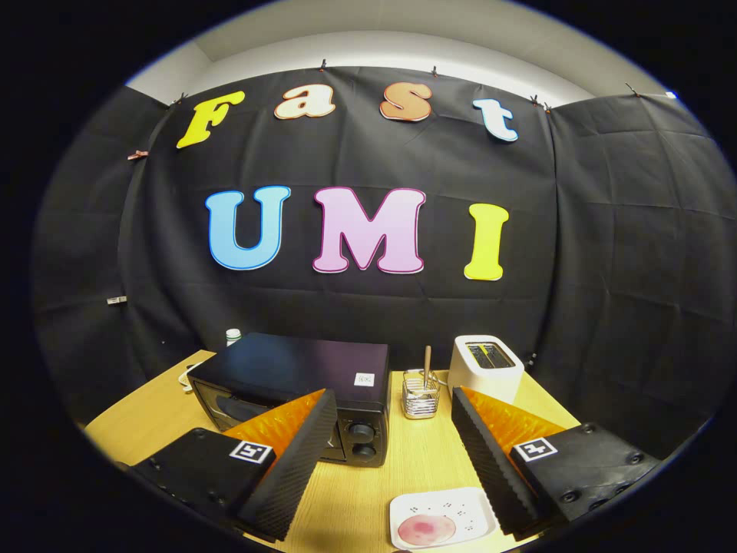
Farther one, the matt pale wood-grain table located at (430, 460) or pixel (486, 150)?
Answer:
pixel (486, 150)
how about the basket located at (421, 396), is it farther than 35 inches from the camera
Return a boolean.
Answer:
false
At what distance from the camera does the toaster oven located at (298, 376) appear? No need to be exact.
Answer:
14 inches
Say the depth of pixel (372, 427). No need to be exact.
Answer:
11 inches
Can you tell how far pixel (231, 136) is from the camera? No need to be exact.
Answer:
29 inches
